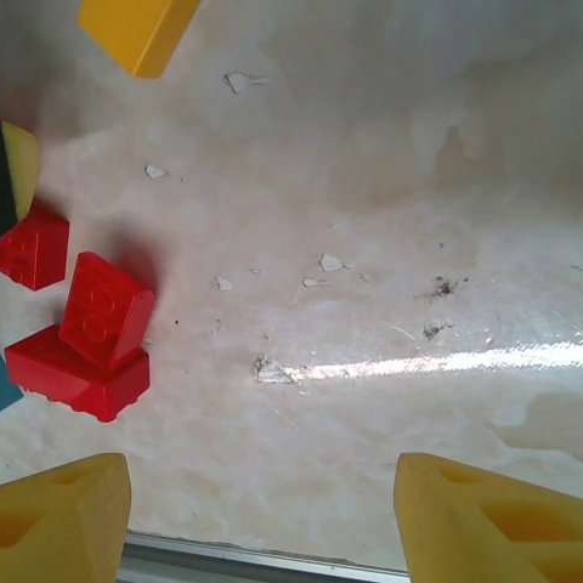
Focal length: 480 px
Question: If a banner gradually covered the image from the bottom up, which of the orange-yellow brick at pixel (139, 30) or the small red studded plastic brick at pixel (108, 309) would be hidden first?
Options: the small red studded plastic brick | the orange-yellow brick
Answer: the small red studded plastic brick

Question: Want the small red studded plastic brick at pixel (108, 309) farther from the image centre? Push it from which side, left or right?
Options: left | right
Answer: right

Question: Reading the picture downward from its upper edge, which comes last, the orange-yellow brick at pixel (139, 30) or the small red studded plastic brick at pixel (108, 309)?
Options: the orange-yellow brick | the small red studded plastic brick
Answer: the small red studded plastic brick

